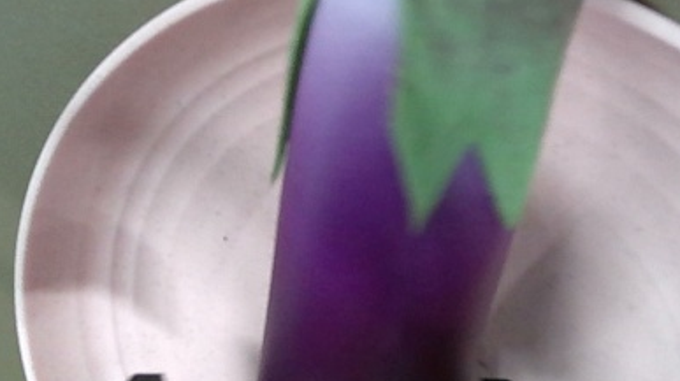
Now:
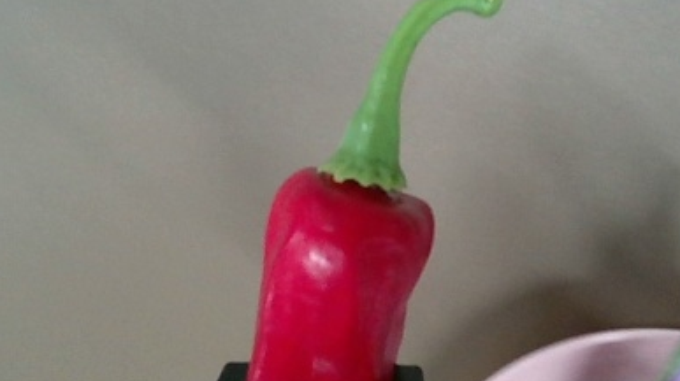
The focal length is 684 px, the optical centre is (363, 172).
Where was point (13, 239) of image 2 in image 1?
out of view
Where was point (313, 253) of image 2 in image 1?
out of view
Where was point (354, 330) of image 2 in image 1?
moved
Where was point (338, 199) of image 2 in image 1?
moved
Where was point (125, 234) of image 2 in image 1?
out of view
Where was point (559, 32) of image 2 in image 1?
out of view
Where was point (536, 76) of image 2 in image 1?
out of view
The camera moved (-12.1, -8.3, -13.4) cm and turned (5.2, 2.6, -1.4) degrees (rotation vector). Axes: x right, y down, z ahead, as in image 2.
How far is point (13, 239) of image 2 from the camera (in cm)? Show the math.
Match in image 1: out of view, so can't triangulate
Estimated depth ≈ 38.2 cm
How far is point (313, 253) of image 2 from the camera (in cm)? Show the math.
Match in image 1: out of view, so can't triangulate
Estimated depth ≈ 12.8 cm
